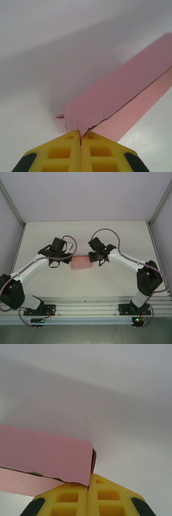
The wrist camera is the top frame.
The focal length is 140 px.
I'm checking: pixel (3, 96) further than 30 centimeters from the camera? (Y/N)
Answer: N
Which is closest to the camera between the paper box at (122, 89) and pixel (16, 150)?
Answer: The paper box at (122, 89)
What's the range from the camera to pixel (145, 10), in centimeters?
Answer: Around 28.6 centimeters
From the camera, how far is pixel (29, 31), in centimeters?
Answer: Around 21.9 centimeters
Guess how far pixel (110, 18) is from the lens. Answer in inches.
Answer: Around 10.3 inches
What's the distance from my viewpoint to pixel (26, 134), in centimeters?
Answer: Around 20.1 centimeters
